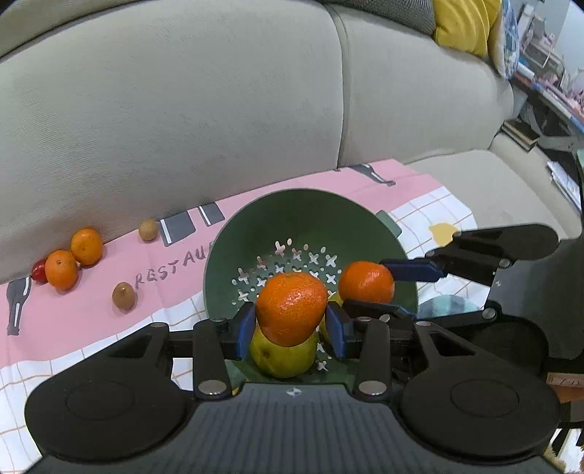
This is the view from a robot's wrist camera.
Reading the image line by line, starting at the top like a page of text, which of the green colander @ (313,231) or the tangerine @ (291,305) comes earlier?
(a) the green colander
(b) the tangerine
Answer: a
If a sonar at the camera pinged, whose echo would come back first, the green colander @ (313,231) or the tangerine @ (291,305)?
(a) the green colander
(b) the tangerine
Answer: b
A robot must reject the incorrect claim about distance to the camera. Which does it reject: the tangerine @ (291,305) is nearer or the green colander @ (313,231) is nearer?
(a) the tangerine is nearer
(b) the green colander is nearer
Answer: b
